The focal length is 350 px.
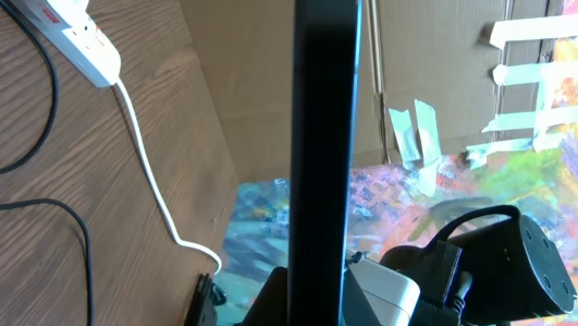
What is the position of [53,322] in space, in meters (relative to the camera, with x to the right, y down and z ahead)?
(-0.238, 0.161, 0.362)

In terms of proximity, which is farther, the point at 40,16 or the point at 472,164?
the point at 472,164

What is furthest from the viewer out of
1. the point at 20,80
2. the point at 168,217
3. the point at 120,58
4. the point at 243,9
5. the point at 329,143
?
the point at 243,9

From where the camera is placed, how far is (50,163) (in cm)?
38.8

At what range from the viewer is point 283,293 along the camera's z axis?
0.235 feet

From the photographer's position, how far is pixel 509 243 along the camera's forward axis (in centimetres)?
20.2

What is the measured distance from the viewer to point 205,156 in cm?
82.6

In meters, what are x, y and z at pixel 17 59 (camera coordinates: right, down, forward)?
(-0.279, -0.107, 0.366)

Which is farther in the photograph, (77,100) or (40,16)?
(77,100)

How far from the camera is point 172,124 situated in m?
0.69

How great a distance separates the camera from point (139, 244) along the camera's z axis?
0.53 metres

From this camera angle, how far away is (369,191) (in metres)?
1.08

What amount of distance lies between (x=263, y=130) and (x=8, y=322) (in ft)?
2.37

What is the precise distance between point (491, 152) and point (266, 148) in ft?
2.10

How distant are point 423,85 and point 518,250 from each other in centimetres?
76.9

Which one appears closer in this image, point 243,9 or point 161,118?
point 161,118

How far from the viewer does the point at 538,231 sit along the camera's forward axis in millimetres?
221

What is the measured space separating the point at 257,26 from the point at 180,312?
0.63 metres

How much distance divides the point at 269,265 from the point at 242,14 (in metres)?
0.85

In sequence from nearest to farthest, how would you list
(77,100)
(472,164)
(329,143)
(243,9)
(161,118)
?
1. (329,143)
2. (77,100)
3. (161,118)
4. (243,9)
5. (472,164)

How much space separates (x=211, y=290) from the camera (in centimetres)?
68.7

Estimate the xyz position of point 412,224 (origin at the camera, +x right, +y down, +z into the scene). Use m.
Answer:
(0.398, 0.197, 1.136)

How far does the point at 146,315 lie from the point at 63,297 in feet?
0.52
